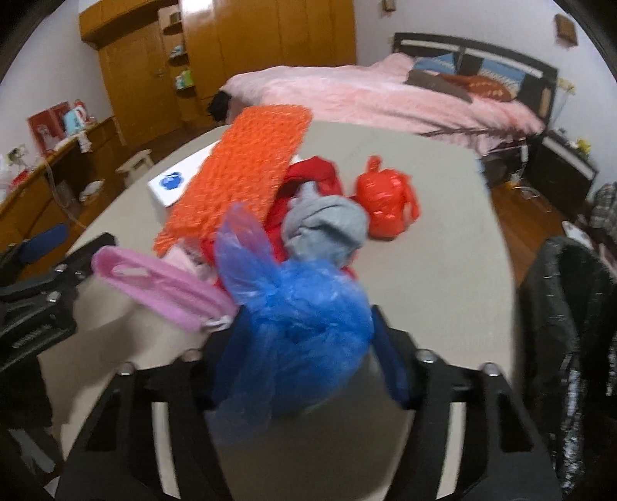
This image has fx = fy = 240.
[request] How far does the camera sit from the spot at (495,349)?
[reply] Approximately 4.3 inches.
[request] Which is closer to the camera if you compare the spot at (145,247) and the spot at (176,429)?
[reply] Should be the spot at (176,429).
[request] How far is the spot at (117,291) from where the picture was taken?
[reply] I'd estimate 6.7 inches.
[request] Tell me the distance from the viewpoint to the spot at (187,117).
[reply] I'd say 97.0 inches.
